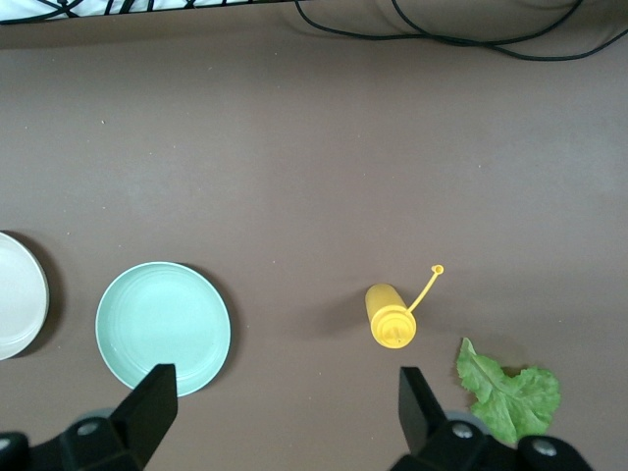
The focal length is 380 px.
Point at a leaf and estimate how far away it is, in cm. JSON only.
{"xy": [515, 406], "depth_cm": 52.9}
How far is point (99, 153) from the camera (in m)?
0.556
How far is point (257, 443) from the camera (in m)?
0.567
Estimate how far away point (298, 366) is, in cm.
55.6
